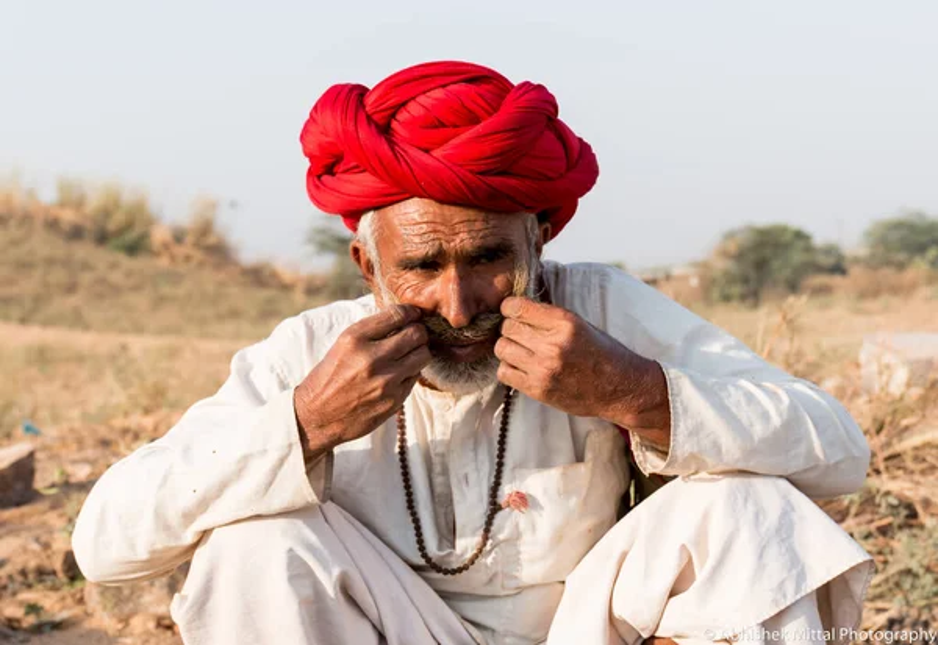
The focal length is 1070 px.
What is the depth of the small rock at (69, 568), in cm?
437.1
